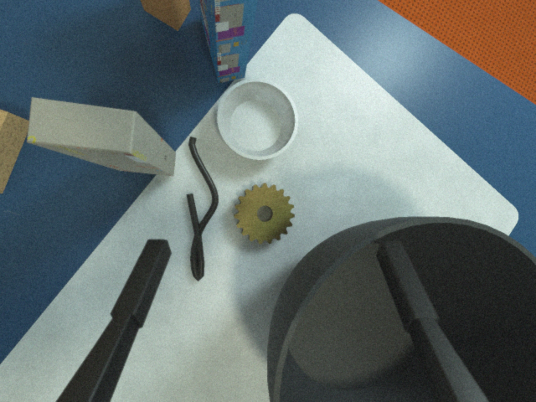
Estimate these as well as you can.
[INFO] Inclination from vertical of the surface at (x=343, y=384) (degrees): 90°
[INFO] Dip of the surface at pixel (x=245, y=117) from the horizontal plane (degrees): 0°
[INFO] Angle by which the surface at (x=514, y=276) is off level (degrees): 86°
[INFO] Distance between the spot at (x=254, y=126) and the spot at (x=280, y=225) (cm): 9.0 centimetres
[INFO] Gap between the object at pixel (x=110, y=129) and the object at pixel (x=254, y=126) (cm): 4.0 centimetres
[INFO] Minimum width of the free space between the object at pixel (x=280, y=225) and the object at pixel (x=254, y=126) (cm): 1.9 centimetres
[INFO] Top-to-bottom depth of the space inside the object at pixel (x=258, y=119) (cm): 1.9 centimetres
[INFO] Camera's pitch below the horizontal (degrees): 81°
